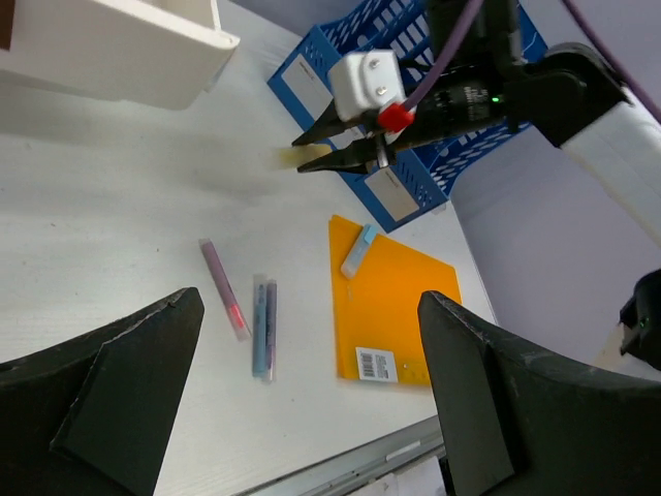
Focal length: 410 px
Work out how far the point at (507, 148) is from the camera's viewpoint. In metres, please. ~0.886 metres.
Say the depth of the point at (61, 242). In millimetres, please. ~363 millimetres.
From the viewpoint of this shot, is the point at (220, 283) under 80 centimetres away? Yes.
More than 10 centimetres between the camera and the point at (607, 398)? No.
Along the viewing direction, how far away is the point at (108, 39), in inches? ~9.4 inches.
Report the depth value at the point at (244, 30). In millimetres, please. ~657 millimetres.
